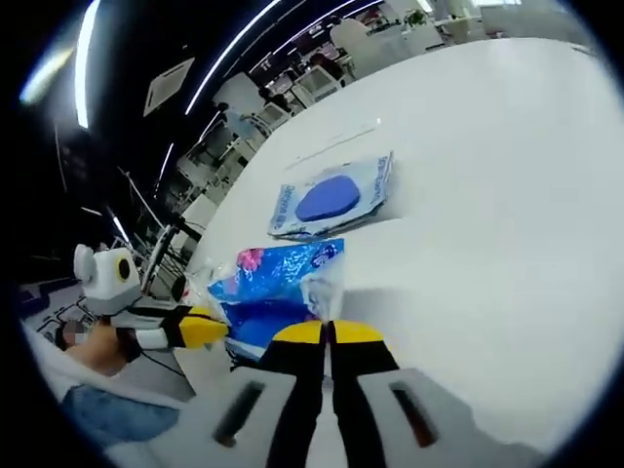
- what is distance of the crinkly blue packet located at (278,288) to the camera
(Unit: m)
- Roughly 0.148m.
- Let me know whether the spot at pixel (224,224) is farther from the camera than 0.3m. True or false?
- true
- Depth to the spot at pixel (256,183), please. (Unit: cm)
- I'd say 62.6cm.
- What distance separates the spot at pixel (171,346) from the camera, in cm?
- The spot at pixel (171,346) sits about 12.8cm away.
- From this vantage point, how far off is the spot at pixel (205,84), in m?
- Roughly 3.424m.
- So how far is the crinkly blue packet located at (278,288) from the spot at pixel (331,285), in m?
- roughly 0.044m
